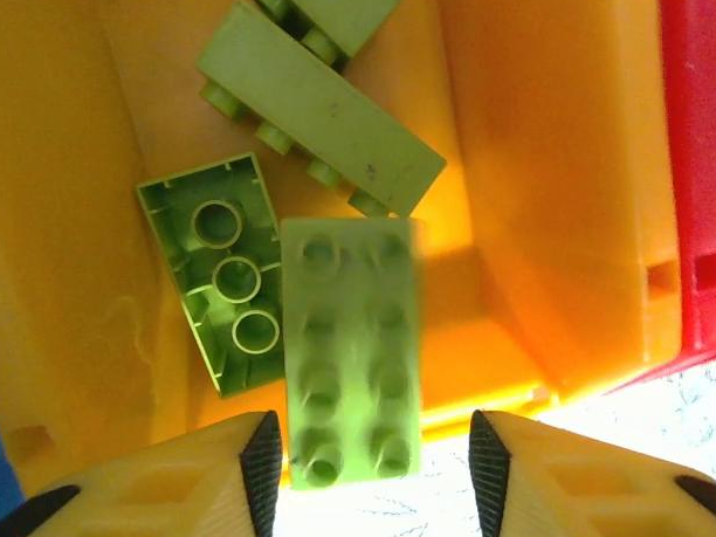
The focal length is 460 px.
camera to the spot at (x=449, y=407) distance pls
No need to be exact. 13 centimeters
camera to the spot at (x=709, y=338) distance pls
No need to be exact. 9 centimeters
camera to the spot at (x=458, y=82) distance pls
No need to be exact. 14 centimeters
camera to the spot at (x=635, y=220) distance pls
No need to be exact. 8 centimeters
